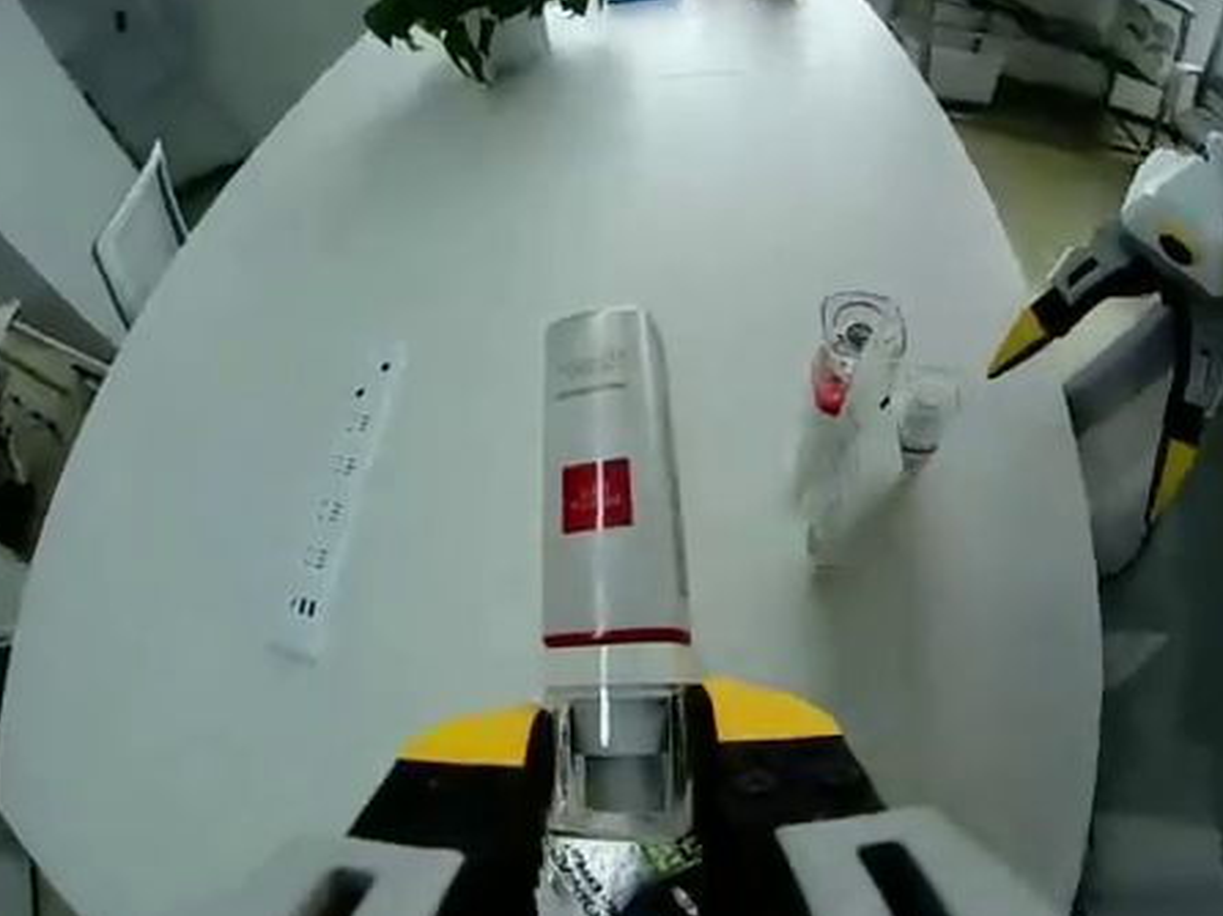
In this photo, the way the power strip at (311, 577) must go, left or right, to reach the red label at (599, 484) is right.
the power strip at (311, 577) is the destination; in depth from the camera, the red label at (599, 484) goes farther
